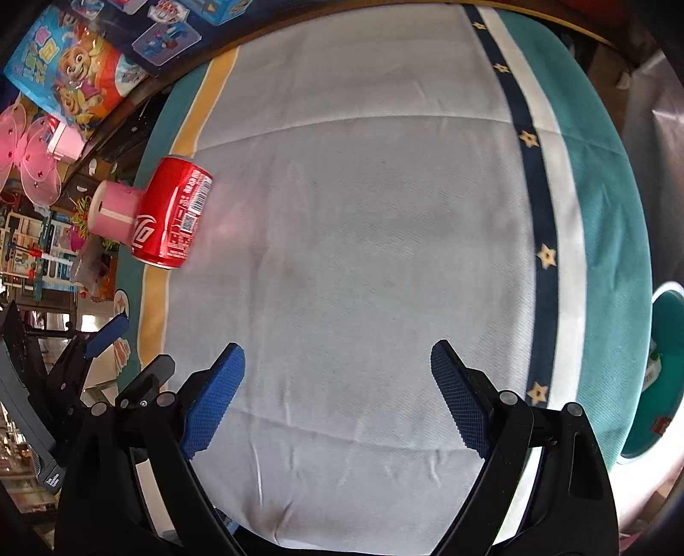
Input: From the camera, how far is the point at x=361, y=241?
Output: about 17.2 cm
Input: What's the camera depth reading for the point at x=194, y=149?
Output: about 24.0 cm
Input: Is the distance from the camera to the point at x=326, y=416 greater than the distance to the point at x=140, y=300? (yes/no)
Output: no
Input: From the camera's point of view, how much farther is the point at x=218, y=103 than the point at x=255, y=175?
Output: about 3.8 cm
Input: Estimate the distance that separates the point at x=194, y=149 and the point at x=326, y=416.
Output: about 29.6 cm
